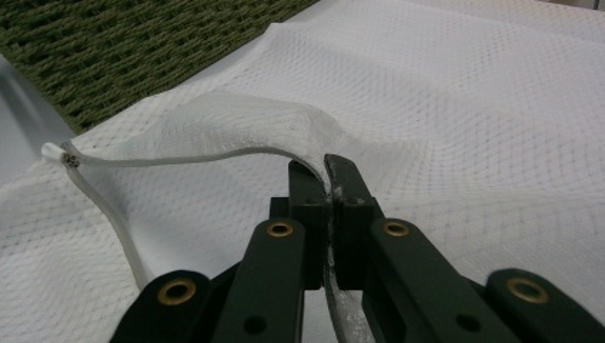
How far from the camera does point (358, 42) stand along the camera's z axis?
0.302 meters

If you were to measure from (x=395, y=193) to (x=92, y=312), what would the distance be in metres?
0.182

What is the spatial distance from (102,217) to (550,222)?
0.863ft

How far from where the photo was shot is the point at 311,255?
0.081 m

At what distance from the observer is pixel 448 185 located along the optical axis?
184mm

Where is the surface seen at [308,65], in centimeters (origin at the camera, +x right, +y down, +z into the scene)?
(0.6, -9.7, 28.4)

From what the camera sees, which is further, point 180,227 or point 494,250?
point 180,227

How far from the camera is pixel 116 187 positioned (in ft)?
0.709

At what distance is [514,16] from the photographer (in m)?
0.293

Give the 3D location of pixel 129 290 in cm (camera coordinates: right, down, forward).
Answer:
(-9.6, 6.6, 17.1)

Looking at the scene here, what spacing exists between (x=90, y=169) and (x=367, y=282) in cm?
23.0

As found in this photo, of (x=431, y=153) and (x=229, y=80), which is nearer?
(x=431, y=153)

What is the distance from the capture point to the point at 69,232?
0.203 m

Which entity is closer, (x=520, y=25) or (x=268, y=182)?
(x=268, y=182)

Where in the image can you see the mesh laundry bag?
(463, 107)

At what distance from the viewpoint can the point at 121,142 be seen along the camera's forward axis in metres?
0.230

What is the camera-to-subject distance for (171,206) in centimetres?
20.0

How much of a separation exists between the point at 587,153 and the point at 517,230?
0.077 metres
